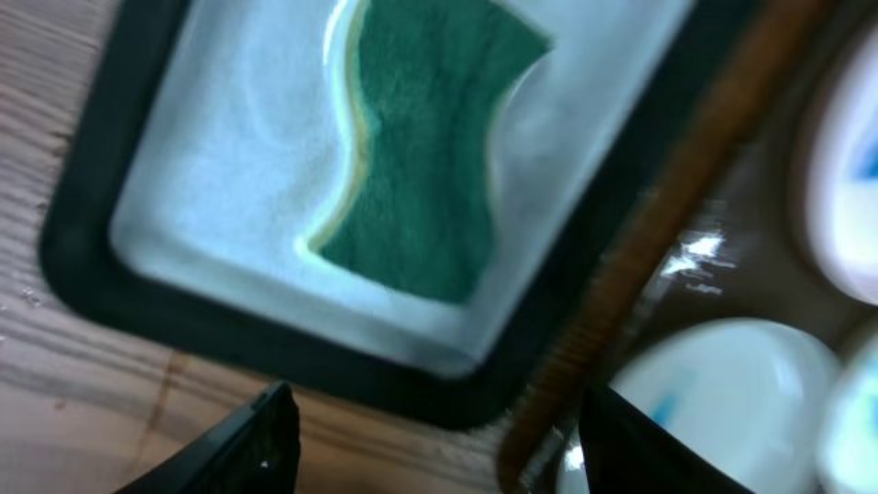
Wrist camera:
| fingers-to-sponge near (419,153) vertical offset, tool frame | up: 32 mm |
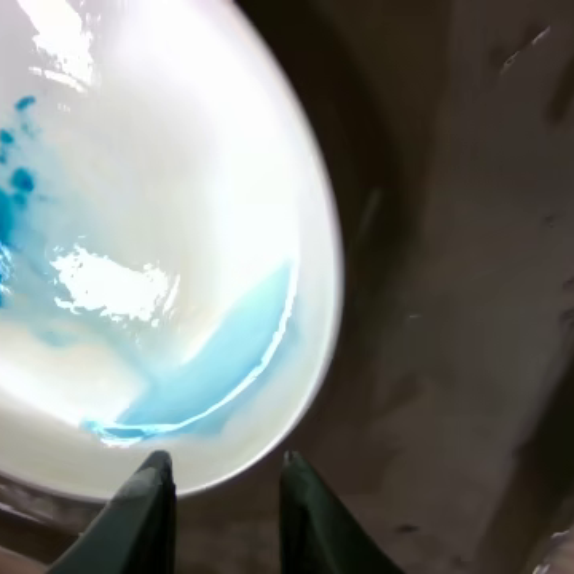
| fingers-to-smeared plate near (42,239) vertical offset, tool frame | up: 17 mm |
